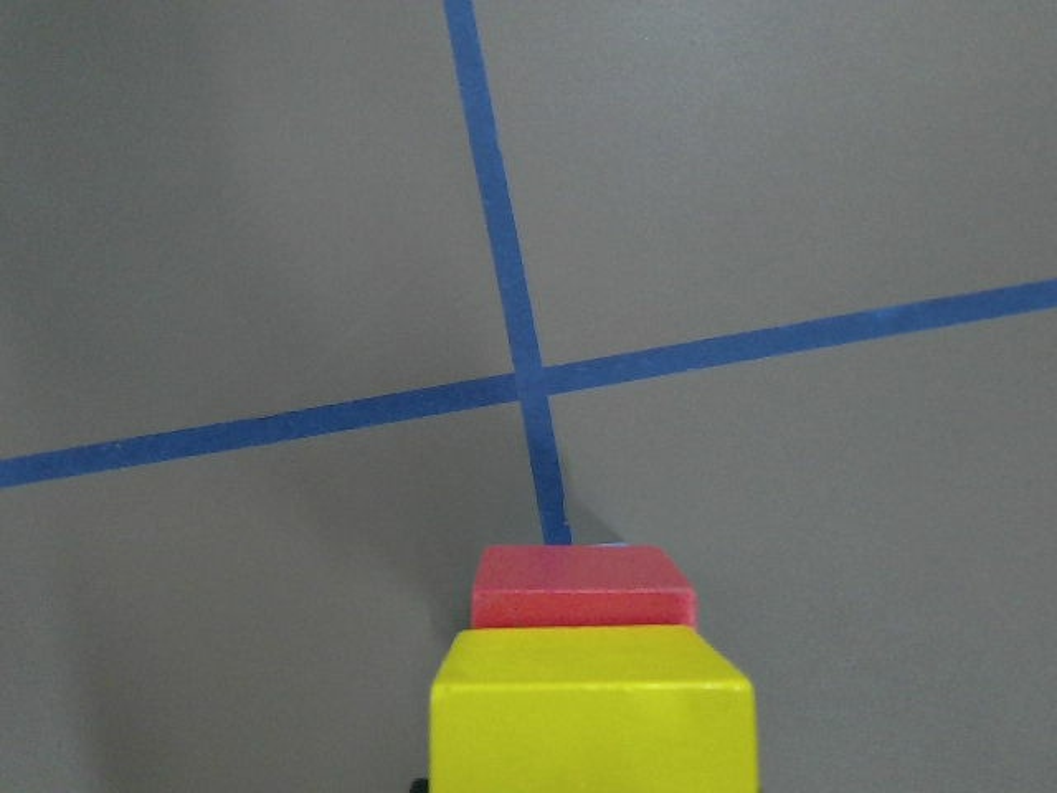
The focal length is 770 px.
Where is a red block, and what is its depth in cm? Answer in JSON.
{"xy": [530, 585], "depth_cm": 19.1}
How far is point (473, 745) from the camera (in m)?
0.141
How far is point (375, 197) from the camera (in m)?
0.270
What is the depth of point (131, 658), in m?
0.273
